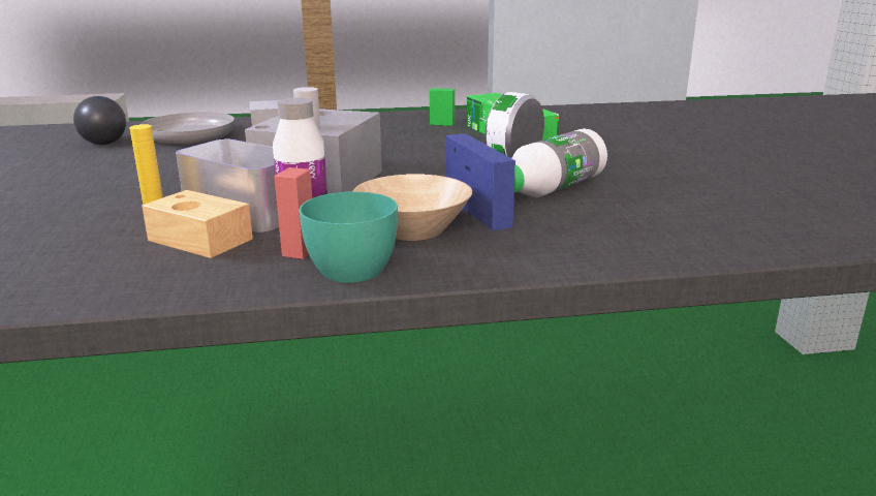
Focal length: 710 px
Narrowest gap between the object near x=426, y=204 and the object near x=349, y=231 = 0.3 in
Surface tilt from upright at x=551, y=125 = 0 degrees
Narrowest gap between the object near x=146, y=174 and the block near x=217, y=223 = 1.7 in
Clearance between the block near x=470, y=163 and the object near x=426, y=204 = 0.5 in
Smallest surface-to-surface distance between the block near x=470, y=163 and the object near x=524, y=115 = 3.3 in
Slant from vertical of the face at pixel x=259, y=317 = 0 degrees
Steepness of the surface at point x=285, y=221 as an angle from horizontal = 90 degrees
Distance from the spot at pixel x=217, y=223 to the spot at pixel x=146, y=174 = 5.1 in
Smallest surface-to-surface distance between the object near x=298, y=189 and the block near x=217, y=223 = 1.8 in
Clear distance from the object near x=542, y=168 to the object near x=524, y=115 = 1.6 in
